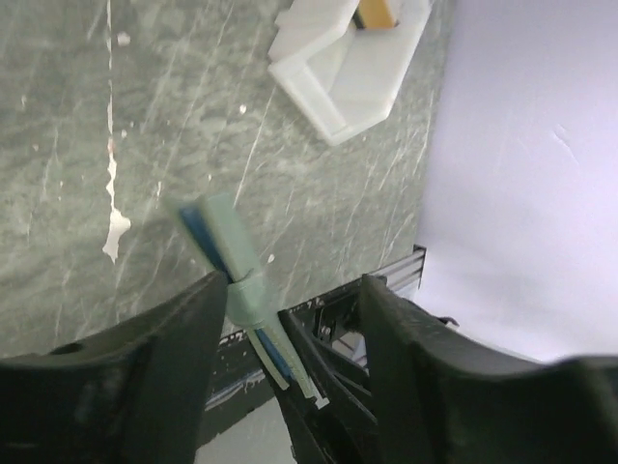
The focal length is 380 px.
Input: Determine the distance from the surface at <536, 130> to the surface at <293, 414>. Round it.
Output: 68 cm
Input: How far is the surface at <569, 181> to the surface at <238, 148>? Round it.
Output: 59 cm
Input: What is the range offset of the surface at <46, 227> behind the surface at <440, 407>? Round it.
Output: 17 cm
Input: please estimate depth for the surface at <293, 414>
Round it.
Output: 19 cm
Input: What's the distance to the surface at <238, 148> from the camera position? Round it.
Output: 34 cm
